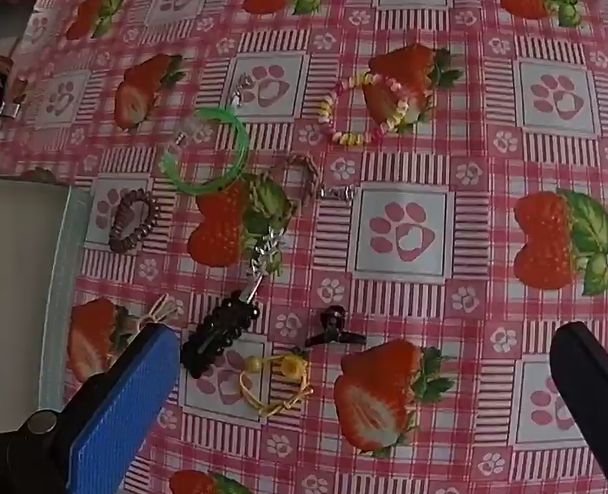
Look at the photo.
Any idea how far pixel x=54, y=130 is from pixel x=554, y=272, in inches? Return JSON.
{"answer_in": 20.0}
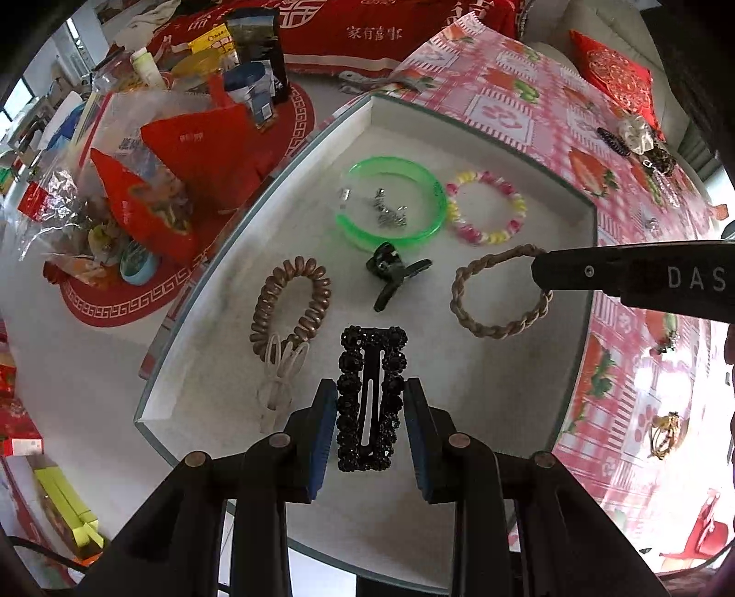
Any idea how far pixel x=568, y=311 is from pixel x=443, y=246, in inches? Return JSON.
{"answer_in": 4.0}
